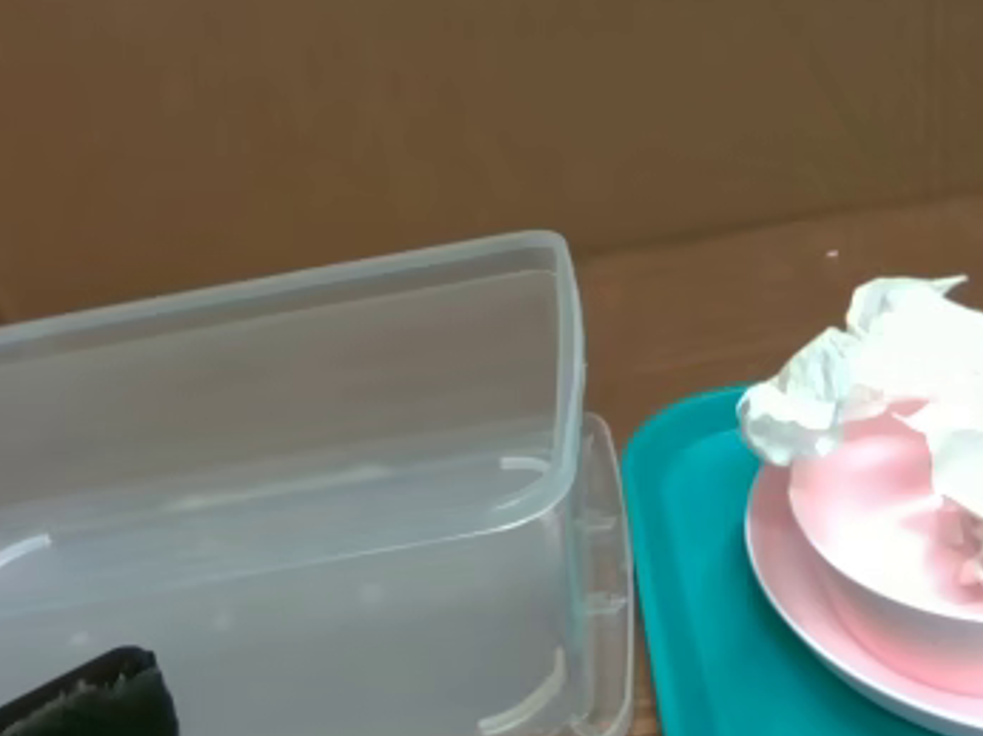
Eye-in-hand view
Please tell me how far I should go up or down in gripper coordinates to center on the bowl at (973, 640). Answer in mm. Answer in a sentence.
The gripper's vertical error to the bowl at (973, 640), expressed in its own frame, is 96 mm down.

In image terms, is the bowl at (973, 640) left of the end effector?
no

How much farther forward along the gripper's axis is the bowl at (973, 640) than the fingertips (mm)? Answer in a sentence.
Projected onto the approach axis, the distance from the fingertips to the bowl at (973, 640) comes to 114 mm.

